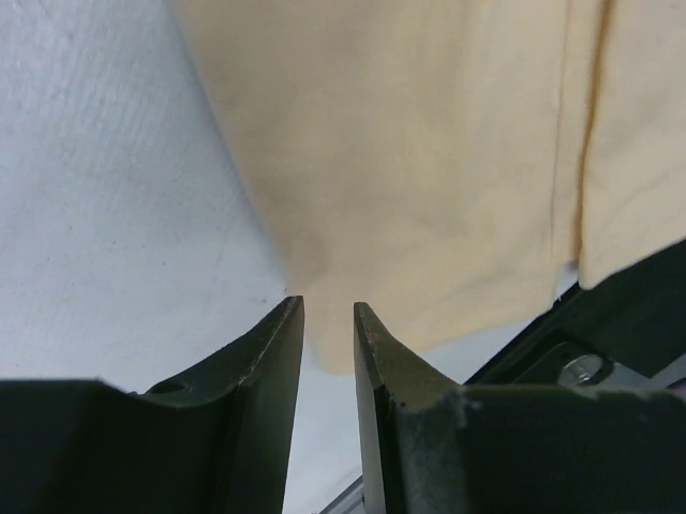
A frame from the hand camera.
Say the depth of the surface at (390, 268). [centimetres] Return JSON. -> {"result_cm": 19}
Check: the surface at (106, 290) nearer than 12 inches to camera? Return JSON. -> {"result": true}
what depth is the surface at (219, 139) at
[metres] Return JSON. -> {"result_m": 0.14}
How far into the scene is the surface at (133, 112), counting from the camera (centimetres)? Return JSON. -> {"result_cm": 13}
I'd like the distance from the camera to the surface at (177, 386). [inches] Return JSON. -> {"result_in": 3}
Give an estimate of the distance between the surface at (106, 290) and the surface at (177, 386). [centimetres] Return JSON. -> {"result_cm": 11}
